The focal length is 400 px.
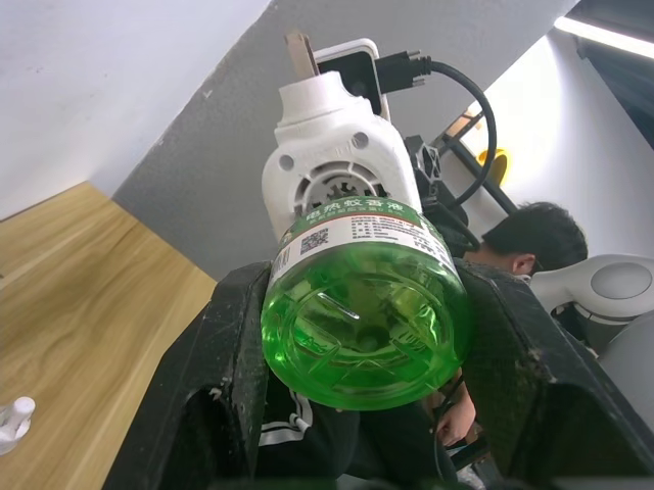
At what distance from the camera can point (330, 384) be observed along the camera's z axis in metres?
0.090

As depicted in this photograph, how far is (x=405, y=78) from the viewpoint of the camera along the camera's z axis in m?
0.205

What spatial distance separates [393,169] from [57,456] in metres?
0.324

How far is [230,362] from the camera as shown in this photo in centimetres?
6.2

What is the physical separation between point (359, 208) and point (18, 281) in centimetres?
40.6

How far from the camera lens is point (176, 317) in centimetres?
49.7

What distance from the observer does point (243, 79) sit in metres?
0.669

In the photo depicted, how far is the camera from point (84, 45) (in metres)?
0.287

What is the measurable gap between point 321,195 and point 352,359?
7.5cm

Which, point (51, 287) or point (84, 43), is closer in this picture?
point (84, 43)

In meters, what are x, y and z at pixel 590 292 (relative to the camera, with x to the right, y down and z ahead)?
(0.198, 0.038, 0.302)

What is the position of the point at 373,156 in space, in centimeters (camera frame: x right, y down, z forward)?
(1.6, -3.0, 14.1)

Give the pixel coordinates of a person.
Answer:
(530,239)

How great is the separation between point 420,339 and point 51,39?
294 mm

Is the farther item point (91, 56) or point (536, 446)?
point (91, 56)

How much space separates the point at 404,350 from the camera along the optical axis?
0.282ft

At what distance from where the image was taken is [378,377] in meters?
0.090

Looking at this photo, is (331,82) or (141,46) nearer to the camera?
(331,82)
